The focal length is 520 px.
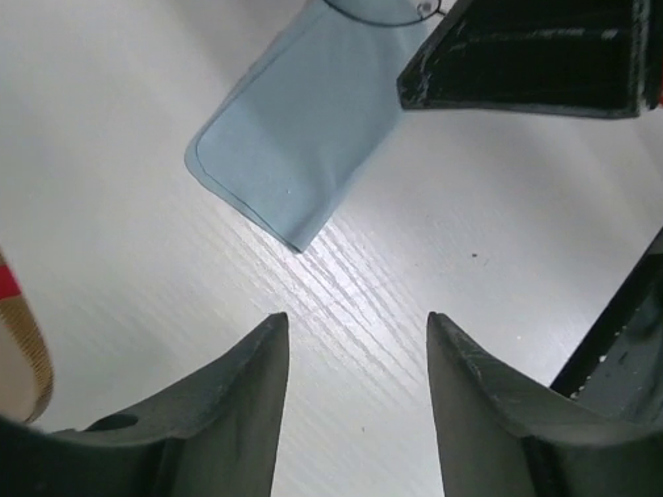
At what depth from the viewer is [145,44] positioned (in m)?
0.219

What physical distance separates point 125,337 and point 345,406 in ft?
0.333

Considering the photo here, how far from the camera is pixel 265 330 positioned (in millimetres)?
131

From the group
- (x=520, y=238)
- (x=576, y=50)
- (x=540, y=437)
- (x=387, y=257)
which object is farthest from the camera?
(x=520, y=238)

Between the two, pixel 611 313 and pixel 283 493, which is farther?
pixel 611 313

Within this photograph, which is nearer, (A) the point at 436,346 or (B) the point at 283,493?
(A) the point at 436,346

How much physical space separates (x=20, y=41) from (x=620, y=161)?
13.04 inches

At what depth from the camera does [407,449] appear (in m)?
0.250

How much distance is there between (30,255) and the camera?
0.197 meters

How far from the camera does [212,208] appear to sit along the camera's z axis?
0.735 feet

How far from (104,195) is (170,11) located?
3.30 inches

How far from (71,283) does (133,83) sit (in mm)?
84

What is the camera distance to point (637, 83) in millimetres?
141

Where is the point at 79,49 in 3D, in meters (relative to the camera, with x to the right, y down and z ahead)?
(-0.099, -0.078, 0.210)

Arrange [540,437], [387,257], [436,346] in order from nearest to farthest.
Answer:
[540,437] < [436,346] < [387,257]

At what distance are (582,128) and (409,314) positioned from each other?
0.171m

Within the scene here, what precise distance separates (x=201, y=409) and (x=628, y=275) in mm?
323

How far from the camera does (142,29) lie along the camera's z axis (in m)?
0.219

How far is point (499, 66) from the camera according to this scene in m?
0.166

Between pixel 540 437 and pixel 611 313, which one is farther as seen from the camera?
pixel 611 313

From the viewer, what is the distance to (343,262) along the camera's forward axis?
245 mm

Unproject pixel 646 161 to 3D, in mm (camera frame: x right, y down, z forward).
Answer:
(214, -60, 336)

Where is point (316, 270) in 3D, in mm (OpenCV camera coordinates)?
(-7, 10, 240)
